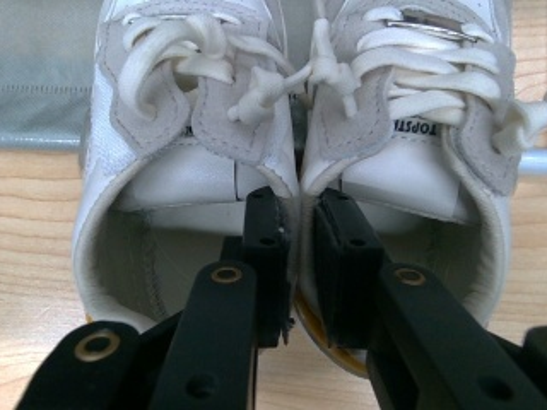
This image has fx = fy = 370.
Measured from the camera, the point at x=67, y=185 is 6.6 in away.
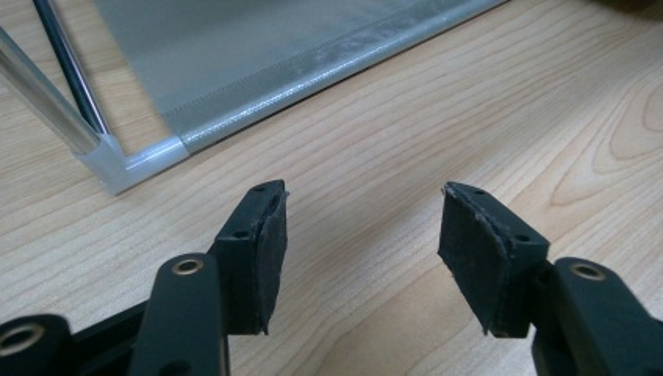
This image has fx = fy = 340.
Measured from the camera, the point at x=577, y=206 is 5.7 in away.
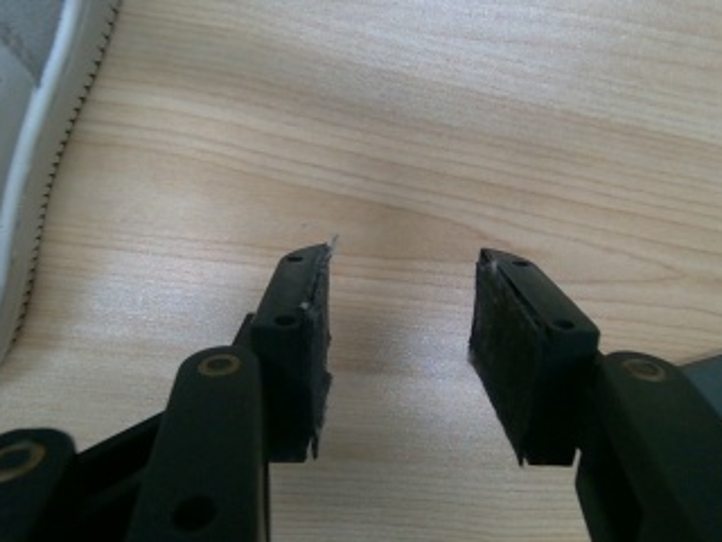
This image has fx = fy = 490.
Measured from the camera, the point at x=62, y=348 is 5.0 in away.
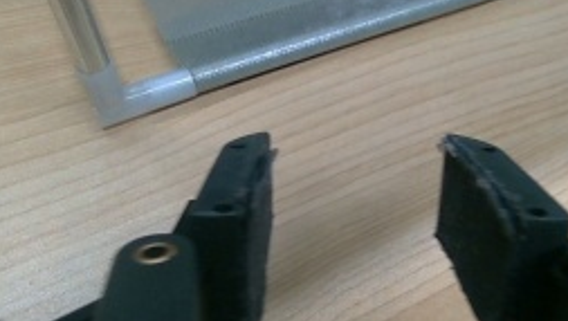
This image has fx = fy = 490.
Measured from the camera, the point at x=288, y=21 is 8.1 in away.
